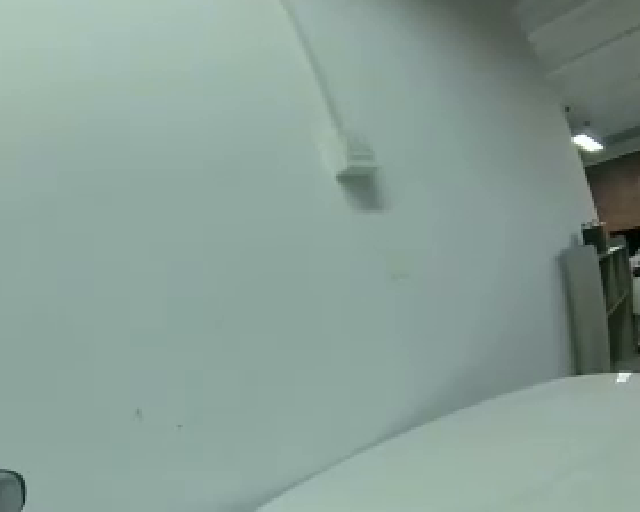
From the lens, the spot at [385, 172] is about 816 mm away.
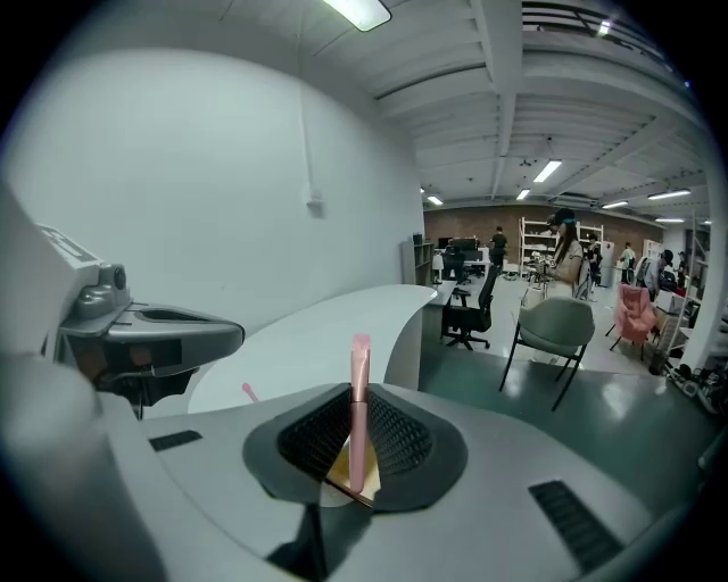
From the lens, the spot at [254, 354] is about 511 mm away.
